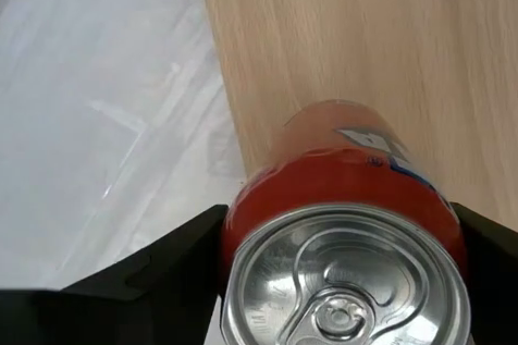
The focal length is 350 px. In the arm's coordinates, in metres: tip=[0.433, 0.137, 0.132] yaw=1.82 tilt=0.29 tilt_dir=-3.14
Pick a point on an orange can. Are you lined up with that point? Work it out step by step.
Orange can: at (345, 230)
Going straight down, the gripper lands at: (326, 219)
Offset right in the image ≈ -0.002 m
Offset up in the image ≈ 0.006 m (as if seen from straight overhead; perspective puts the point's pixel below the landing spot)
Image right, in the arm's axes = (cos(yaw), sin(yaw)) = (cos(1.82), sin(1.82)) = (-0.247, 0.969)
Image up, in the arm's axes = (-sin(yaw), cos(yaw)) = (-0.969, -0.247)
Move = offset right × image right + offset up × image up = -0.002 × (-0.247, 0.969) + 0.006 × (-0.969, -0.247) = (-0.005, -0.003) m
New position = tip + move = (0.433, 0.137) + (-0.005, -0.003) = (0.428, 0.134) m
Distance to move = √((-0.005)² + (-0.003)²) = 0.006 m
Lined up (within 0.02 m)? 0.006 < 0.02, so yes
